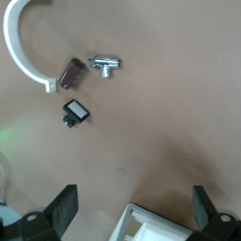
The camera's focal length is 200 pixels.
Operator: Where does the small black switch seen at <76, 113> sit, left or right, with respect to the gripper?
Robot: left
Operator: How far away along the pointing direction is the small black switch seen at <76, 113> from the gripper fingertips?
Robot: about 256 mm
Operator: How far do the fingertips need to slide left or right to match up with the metal fitting seen at <105, 63>?
Robot: left by 67 mm
Operator: Give the up/down error between the gripper's forward axis and the small black switch seen at <76, 113>, measured in the wrist camera view.
Robot: up by 60 mm
Operator: Depth to the metal fitting seen at <105, 63>, please.
Robot: about 361 mm
